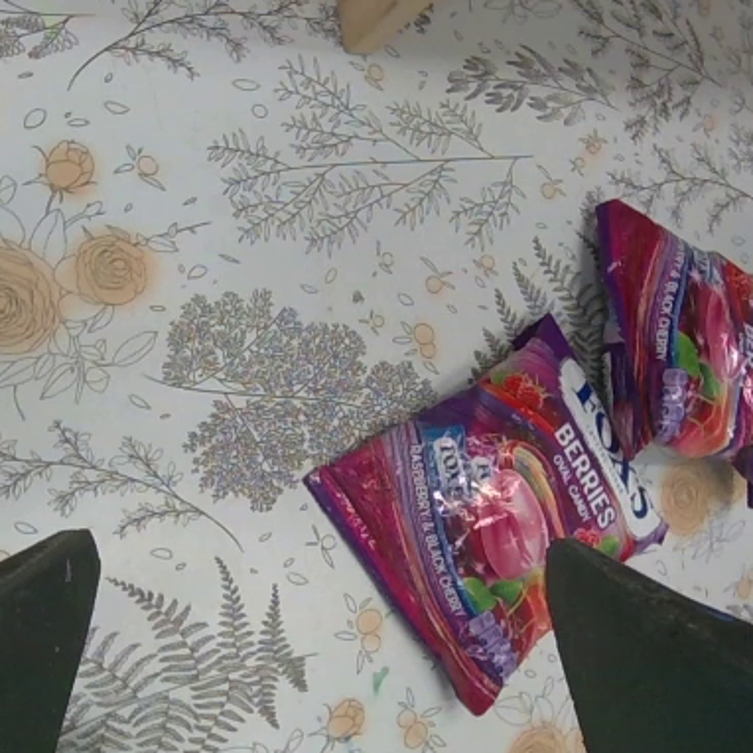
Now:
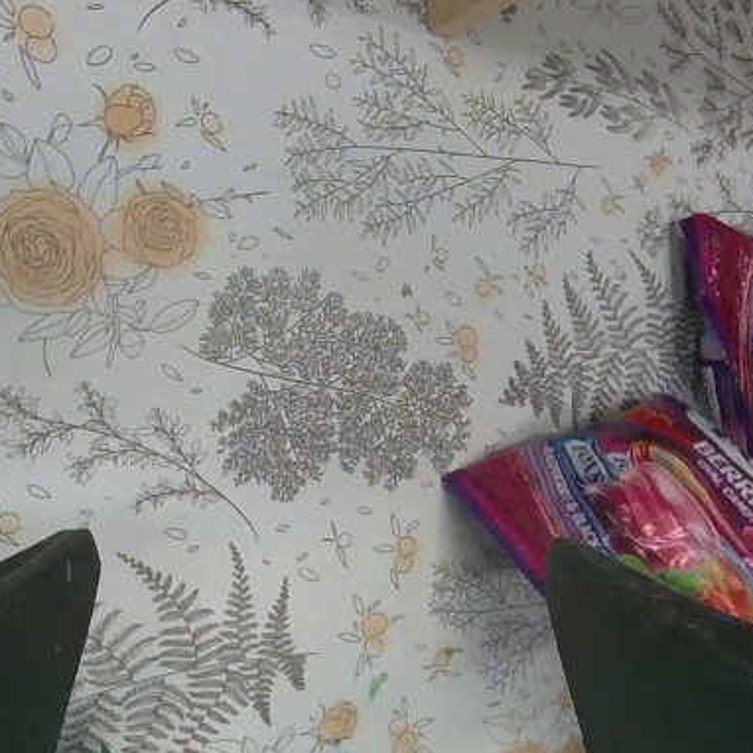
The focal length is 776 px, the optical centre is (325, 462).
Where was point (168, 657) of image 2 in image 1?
[169, 672]
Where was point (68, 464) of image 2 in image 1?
[50, 499]
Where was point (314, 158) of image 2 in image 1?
[251, 185]
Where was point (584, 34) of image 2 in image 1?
[500, 33]
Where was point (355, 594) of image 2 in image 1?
[346, 593]
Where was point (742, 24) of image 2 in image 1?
[658, 2]
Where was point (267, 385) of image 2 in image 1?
[232, 403]
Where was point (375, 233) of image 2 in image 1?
[319, 247]
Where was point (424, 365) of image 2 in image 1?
[385, 366]
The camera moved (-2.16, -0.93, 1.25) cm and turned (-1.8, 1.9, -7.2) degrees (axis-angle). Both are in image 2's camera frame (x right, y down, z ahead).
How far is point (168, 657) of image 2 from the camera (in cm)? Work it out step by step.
Same point in image 1: (169, 672)
Lens distortion: small
Without the rotation = (169, 672) rotated by (1.8, -1.9, 7.2) degrees = (120, 625)
Shift in x = 120 - 168 = -48 px
Pixels from centre = 120 - 325 = -205 px
Depth = (focal length × move right - pixels from centre × move ahead) / shift = (776 × (-2.16) - (-205) × 1.25) / (-48) = (-1676.16 - (-256.25)) / (-48) = -1419.91 / (-48) = 29.6 cm
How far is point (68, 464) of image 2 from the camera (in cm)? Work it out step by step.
Same point in image 1: (50, 499)
Lens distortion: small
Without the rotation = (50, 499) rotated by (1.8, -1.9, 7.2) degrees = (20, 438)
Shift in x = 20 - 68 = -48 px
Pixels from centre = 20 - 325 = -305 px
Depth = (focal length × move right - pixels from centre × move ahead) / shift = (776 × (-2.16) - (-305) × 1.25) / (-48) = (-1676.16 - (-381.25)) / (-48) = -1294.91 / (-48) = 27.0 cm
